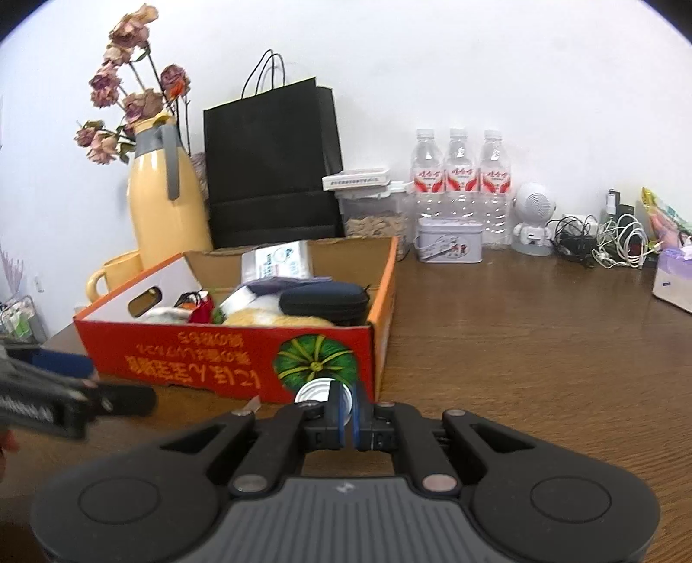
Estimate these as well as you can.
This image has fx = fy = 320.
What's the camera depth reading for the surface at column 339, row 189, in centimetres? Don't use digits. forty-seven centimetres
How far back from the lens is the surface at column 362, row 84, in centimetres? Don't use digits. fifty-one centimetres
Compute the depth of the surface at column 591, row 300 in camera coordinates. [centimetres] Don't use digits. thirty-three centimetres
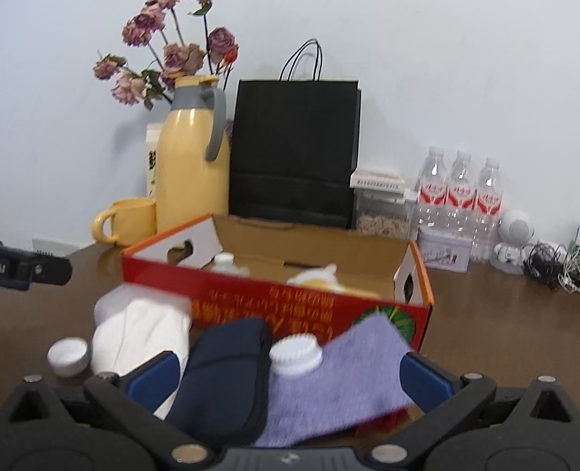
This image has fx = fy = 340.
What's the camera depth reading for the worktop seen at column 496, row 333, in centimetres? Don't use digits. thirty-six centimetres
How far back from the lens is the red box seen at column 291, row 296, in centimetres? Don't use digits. thirty centimetres
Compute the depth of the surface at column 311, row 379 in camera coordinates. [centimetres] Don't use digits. twenty-two centimetres
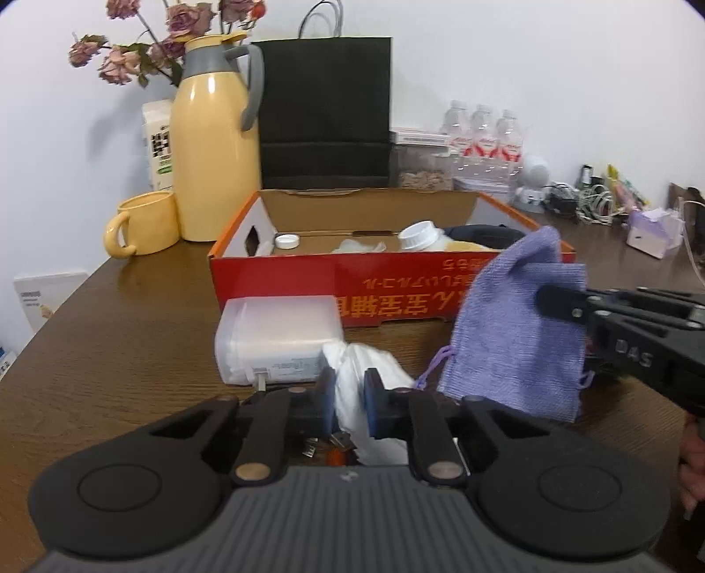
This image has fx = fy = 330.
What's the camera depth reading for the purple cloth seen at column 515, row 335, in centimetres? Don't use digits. nineteen centimetres
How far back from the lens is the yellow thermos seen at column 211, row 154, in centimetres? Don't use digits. thirty-nine centimetres
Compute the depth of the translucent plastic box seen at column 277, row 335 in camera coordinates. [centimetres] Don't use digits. twenty-one centimetres
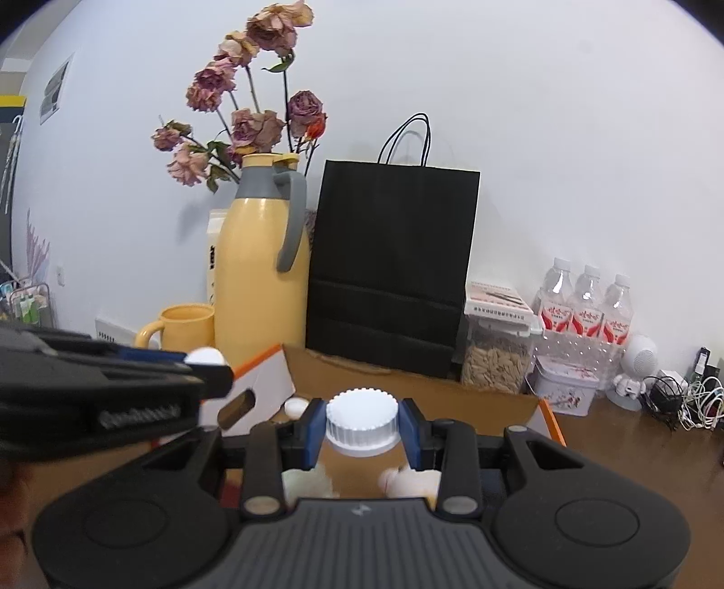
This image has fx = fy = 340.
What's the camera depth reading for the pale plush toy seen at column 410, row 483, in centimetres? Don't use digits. twenty-three centimetres
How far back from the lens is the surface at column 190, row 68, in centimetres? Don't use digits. sixty-two centimetres
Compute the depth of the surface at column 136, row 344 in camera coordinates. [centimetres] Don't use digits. forty centimetres
